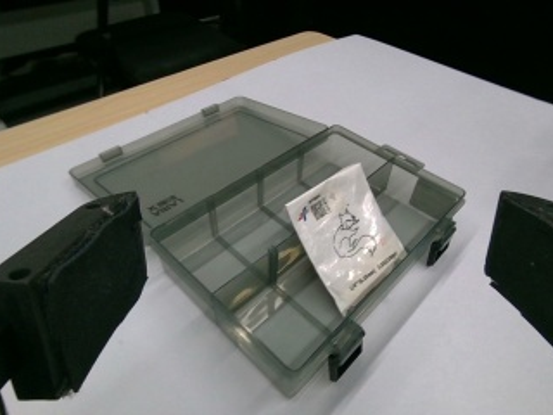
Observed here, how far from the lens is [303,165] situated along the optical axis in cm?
33.8

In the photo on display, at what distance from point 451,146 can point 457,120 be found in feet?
0.193

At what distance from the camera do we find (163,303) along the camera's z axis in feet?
0.831

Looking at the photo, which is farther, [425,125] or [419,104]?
[419,104]

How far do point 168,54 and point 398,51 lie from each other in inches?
27.33

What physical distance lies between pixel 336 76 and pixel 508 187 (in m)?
0.264

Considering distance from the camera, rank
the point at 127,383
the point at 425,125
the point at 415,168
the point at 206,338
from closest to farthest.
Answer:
the point at 127,383 → the point at 206,338 → the point at 415,168 → the point at 425,125

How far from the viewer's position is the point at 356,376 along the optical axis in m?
0.221

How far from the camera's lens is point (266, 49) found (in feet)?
1.992

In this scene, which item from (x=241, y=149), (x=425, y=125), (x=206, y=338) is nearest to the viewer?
(x=206, y=338)

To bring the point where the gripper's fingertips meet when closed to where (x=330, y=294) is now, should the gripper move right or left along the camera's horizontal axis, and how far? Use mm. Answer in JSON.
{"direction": "right", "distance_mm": 24}

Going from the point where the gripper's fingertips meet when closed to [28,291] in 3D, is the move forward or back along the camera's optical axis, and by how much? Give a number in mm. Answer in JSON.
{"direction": "back", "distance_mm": 54}

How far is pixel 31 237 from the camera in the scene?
29.0 centimetres

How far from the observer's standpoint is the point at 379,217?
0.923 feet

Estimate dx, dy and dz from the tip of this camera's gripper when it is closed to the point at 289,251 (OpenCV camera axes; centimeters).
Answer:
(-0.6, 2.8, 14.4)

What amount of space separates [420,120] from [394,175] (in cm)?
15.1

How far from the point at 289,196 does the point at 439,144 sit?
0.190 m

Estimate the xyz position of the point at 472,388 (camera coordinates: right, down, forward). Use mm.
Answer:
(116, 107, 216)

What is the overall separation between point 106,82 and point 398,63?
2.781 ft

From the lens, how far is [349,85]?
49.1cm

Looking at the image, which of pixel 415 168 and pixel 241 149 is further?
pixel 241 149

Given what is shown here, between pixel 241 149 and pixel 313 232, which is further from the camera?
pixel 241 149

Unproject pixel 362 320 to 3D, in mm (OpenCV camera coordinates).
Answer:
(56, 74, 244)

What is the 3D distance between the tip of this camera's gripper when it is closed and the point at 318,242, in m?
0.143

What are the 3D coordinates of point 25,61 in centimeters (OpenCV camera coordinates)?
(-116.2, -67.6, 177.5)

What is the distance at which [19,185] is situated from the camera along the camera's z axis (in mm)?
330

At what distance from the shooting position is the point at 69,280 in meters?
0.064
